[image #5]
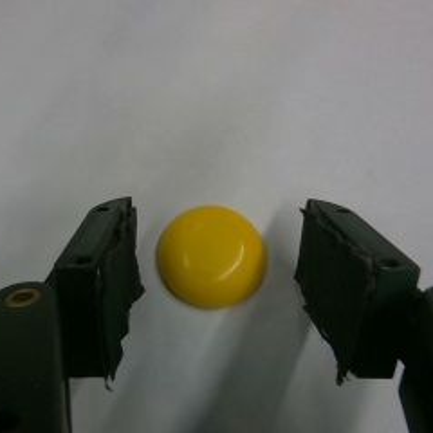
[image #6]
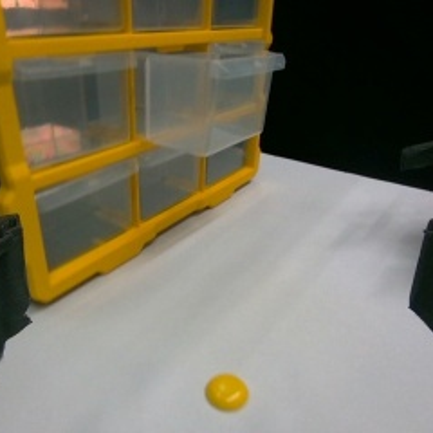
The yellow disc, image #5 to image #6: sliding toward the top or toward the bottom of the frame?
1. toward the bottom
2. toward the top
1
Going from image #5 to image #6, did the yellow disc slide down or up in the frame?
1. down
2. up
1
